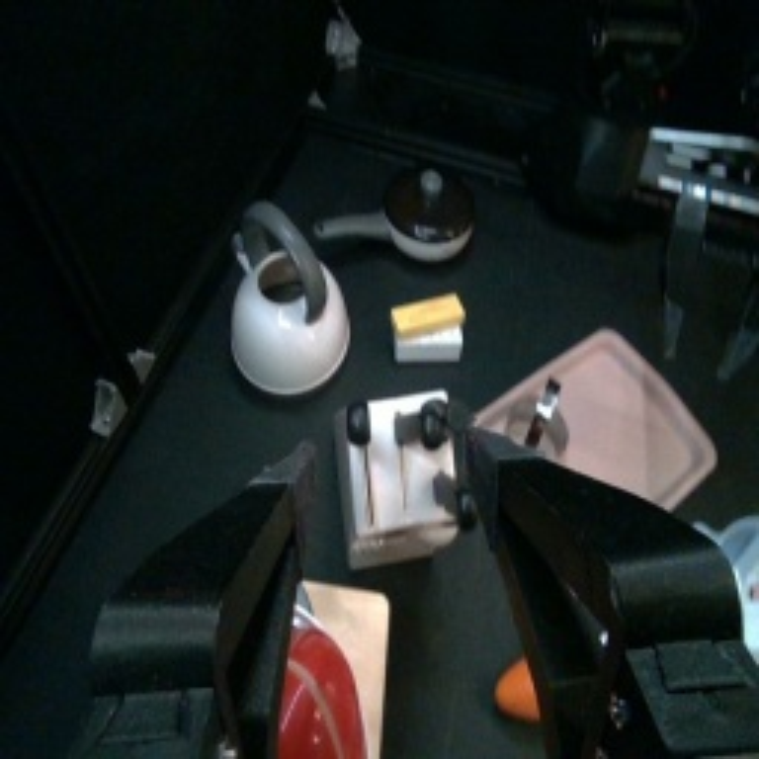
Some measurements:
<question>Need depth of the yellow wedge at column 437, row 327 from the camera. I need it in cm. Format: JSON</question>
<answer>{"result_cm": 47.8}</answer>
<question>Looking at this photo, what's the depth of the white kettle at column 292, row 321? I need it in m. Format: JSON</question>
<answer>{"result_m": 0.428}</answer>
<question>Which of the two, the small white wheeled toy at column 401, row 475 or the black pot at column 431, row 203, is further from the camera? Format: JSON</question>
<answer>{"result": "black pot"}</answer>
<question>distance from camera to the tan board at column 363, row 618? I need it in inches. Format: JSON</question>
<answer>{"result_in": 10.4}</answer>
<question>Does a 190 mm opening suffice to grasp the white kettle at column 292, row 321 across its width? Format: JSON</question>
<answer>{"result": true}</answer>
